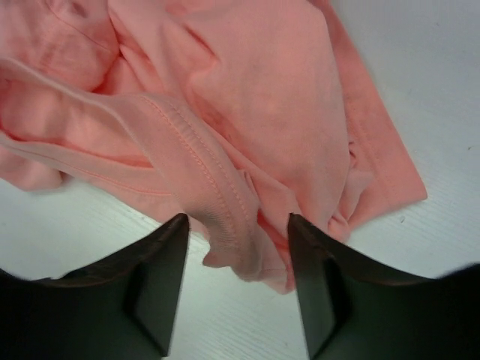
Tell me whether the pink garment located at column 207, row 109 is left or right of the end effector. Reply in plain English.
Relative to the end effector, the pink garment located at column 207, row 109 falls on the left.
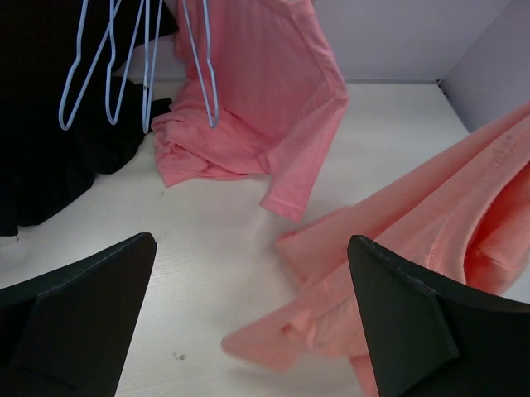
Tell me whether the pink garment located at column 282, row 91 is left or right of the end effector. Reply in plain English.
Relative to the end effector, the pink garment located at column 282, row 91 falls on the right.
